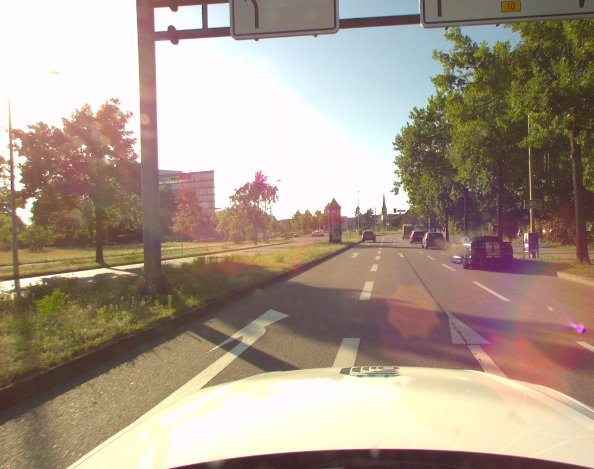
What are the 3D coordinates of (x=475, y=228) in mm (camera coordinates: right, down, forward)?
(23810, -792, 44643)

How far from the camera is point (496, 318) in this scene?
18.9 feet

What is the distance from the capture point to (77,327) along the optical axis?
18.7 feet

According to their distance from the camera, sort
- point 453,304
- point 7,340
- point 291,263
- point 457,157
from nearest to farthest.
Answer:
point 7,340
point 453,304
point 291,263
point 457,157

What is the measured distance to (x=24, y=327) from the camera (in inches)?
239

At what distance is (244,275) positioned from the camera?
38.4 feet

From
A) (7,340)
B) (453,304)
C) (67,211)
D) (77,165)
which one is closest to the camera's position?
(7,340)

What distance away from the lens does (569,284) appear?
874 cm

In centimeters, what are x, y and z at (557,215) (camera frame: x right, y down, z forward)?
(1885, -130, 2325)

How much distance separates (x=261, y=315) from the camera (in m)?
7.00

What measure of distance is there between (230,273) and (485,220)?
41.7 meters

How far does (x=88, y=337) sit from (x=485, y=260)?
11.6 m

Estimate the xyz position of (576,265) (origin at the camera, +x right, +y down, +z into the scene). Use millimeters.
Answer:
(9501, 1056, 10834)

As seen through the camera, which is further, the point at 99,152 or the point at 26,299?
the point at 99,152

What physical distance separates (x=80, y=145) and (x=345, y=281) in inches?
820

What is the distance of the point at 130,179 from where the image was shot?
26.0 m

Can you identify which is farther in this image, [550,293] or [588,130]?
[588,130]

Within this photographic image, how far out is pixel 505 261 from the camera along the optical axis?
11.9 metres

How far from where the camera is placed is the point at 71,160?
2594 centimetres

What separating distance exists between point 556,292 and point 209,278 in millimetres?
9466

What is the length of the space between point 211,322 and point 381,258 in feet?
49.2

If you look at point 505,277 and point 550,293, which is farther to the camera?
point 505,277

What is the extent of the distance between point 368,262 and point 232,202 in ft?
123
